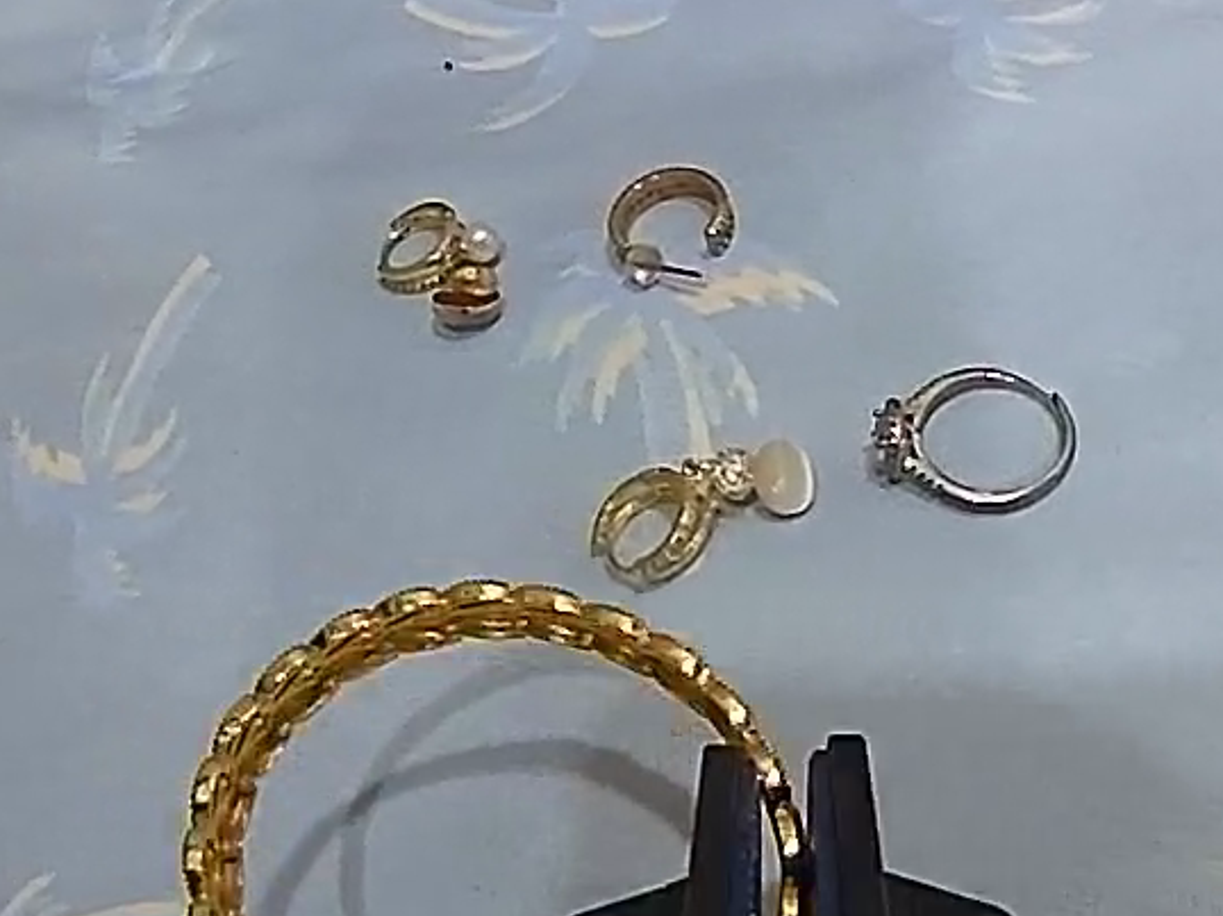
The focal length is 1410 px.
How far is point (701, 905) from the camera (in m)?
0.099
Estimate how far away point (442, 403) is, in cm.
19.0
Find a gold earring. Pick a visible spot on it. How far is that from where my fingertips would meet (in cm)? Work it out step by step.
Where the fingertips would meet: at (800, 835), depth ~ 12.9 cm
Gold earring: at (660, 512), depth ~ 17.5 cm
Ahead = object depth - fingertip depth = 17.5 - 12.9 = 4.6 cm
Right of the fingertips ~ -1.7 cm
Down from the fingertips ~ -2.8 cm
Straight-line distance = sqrt(ahead**2 + right**2 + down**2) = sqrt(4.6**2 + (-1.7)**2 + (-2.8)**2) = 5.6 cm
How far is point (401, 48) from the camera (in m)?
0.235
